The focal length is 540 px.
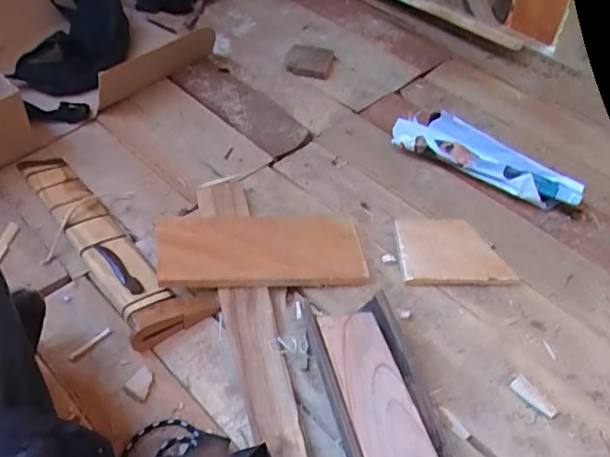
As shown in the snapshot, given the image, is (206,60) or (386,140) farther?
(206,60)

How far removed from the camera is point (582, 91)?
96.5cm

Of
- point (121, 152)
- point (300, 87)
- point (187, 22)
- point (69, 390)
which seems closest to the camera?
point (69, 390)

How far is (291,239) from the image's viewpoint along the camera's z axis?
2.121 feet

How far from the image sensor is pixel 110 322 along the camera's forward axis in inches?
22.55

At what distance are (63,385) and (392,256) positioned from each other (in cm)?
39.2

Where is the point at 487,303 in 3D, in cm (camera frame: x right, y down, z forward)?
(21.6, 8.9, 63.2)

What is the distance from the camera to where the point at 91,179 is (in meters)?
0.746

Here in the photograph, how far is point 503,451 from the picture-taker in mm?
516

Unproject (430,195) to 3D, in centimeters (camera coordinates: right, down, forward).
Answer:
(17.5, -4.5, 74.5)

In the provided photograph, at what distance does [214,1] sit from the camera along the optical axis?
40.58 inches

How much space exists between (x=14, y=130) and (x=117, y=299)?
0.320 m

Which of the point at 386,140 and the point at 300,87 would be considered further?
the point at 300,87

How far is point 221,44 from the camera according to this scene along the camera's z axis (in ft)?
3.215

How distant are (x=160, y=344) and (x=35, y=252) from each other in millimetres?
211

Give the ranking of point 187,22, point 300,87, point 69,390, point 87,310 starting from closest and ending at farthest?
point 69,390
point 87,310
point 300,87
point 187,22

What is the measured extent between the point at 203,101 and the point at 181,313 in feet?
1.433

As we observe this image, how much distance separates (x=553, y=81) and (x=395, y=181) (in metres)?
0.441

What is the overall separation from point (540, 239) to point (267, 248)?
14.41 inches

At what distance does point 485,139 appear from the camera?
30.48 inches

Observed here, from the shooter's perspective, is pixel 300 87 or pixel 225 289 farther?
pixel 300 87

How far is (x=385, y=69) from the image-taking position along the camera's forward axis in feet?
3.118

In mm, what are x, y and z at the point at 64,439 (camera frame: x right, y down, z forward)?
(-149, 131, 332)
